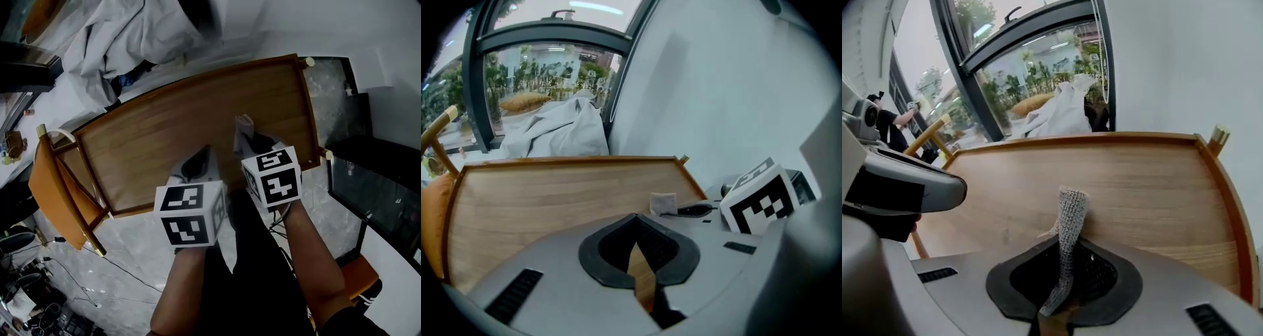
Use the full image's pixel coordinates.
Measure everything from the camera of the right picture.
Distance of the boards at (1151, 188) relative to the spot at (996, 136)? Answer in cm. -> roughly 107.7 centimeters
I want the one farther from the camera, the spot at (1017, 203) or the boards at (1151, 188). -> the spot at (1017, 203)
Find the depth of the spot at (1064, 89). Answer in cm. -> roughly 38.8 centimeters
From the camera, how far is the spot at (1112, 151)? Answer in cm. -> roughly 16.3 centimeters
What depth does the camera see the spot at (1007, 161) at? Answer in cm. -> roughly 23.9 centimeters
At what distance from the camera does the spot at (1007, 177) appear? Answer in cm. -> roughly 20.3 centimeters
